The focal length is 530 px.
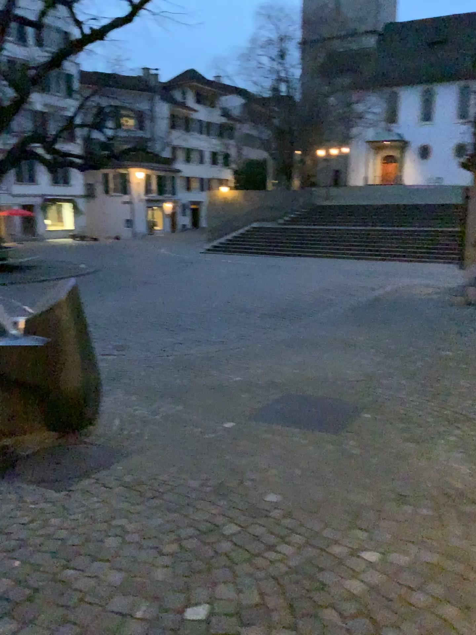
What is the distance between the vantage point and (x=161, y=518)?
8.79ft

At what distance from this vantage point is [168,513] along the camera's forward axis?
8.96 feet

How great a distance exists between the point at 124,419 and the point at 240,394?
1.12 m

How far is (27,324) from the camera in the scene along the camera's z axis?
4.01 meters

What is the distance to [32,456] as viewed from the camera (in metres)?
3.66

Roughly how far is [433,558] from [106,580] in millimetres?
1408

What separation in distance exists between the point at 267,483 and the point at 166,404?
72.4 inches

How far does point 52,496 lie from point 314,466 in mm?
1589

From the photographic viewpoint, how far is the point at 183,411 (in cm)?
454

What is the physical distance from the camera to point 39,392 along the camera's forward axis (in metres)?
3.94

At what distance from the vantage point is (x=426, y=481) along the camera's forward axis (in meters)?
3.08

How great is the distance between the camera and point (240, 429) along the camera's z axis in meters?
4.08

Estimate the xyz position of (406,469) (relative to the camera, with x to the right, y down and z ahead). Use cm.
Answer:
(105, 98, 326)

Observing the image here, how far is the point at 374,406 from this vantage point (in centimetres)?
444

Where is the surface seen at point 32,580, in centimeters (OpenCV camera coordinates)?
(-85, 112, 218)

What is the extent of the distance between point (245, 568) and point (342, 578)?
1.33 ft

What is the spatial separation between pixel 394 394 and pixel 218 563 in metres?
2.88

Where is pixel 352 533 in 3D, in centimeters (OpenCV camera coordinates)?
(55, 107, 254)
